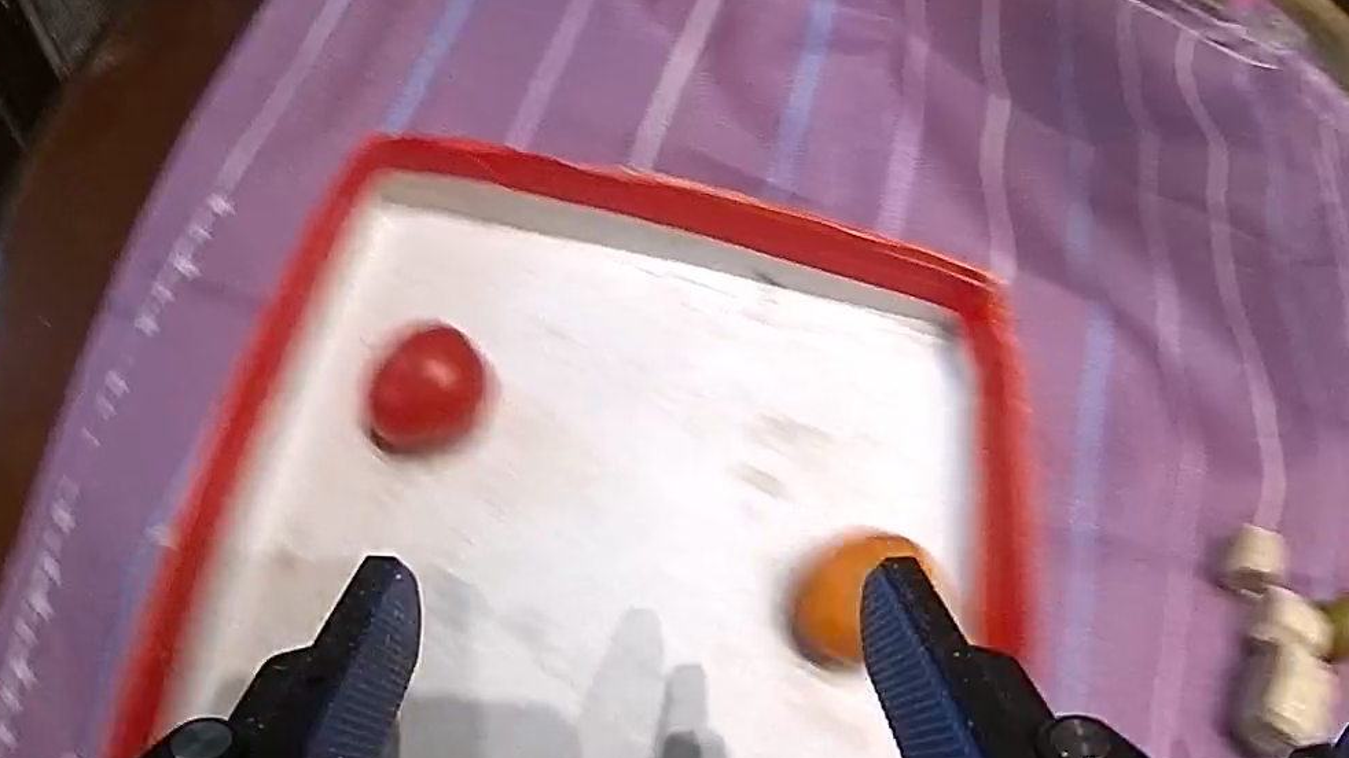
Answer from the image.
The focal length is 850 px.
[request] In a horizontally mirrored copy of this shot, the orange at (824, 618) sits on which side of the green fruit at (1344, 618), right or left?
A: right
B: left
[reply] A
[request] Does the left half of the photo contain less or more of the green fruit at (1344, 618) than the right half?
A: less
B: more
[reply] A
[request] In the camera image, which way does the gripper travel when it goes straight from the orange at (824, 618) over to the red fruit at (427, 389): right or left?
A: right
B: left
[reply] B
